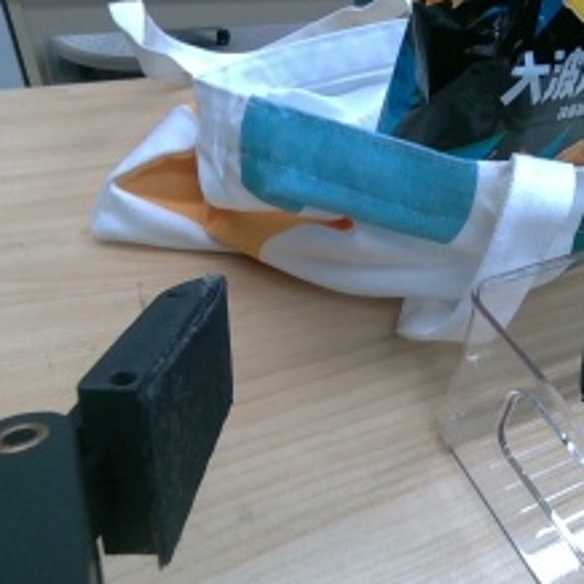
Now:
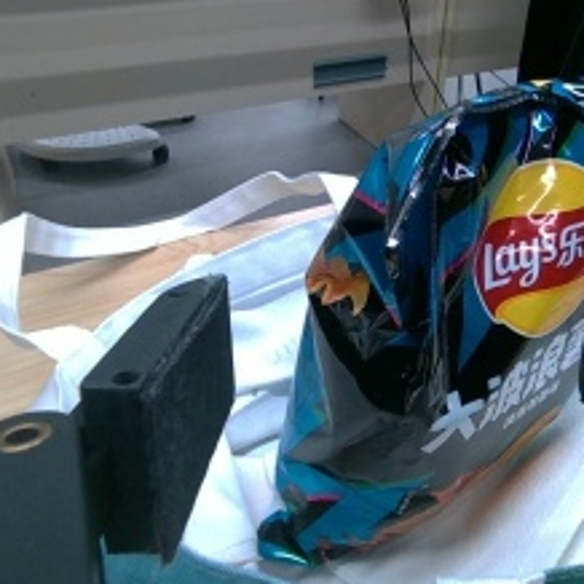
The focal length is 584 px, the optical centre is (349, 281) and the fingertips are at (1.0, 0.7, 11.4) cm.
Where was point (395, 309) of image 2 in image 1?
out of view
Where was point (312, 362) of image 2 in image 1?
[409, 59]
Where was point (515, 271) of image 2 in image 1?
out of view
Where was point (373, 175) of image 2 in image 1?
out of view
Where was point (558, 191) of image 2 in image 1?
out of view
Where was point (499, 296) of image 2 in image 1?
out of view
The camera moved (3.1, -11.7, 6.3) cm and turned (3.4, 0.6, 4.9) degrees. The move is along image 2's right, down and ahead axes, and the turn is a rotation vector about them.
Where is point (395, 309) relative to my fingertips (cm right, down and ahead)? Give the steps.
In image 1: out of view, so can't triangulate
Estimated depth ≈ 17.5 cm
Right of the camera = (x - centre x) · depth / focal length = (395 - 349) · 17.5 / 584 = 1.4 cm
Down from the camera = (y - centre y) · depth / focal length = (309 - 281) · 17.5 / 584 = 0.8 cm
From the fingertips = (right, down, depth) - fingertips = (1.4, 0.8, 17.5) - (1.0, 0.7, 11.4) = (0.4, 0.1, 6.1) cm
If I closed now, would that point be between the fingertips? no
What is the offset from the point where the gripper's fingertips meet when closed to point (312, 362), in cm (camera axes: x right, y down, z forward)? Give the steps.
In image 1: (409, 59)
Lens distortion: small
With the camera's turn undone = (409, 59) rotated by (-3.4, -0.6, -4.9) degrees = (384, 94)
Parallax in y = 94 - 362 = -268 px
Pixels from centre = 94 - 281 = -187 px
Depth = (focal length · move down - pixels from centre · move ahead) / parallax = (584 · (-11.7) - (-187) · 6.3) / (-268) = (-6832.8 - (-1178.1)) / (-268) = -5654.7 / (-268) = 21.1 cm
Right of the camera = (x - centre x) · depth / focal length = (312 - 349) · 21.1 / 584 = -1.3 cm
Down from the camera = (y - centre y) · depth / focal length = (362 - 281) · 21.1 / 584 = 2.9 cm
From the fingertips = (right, down, depth) - fingertips = (-1.3, 2.9, 21.1) - (1.0, 0.7, 11.4) = (-2.3, 2.2, 9.7) cm
If I closed now, would that point be between the fingertips? no
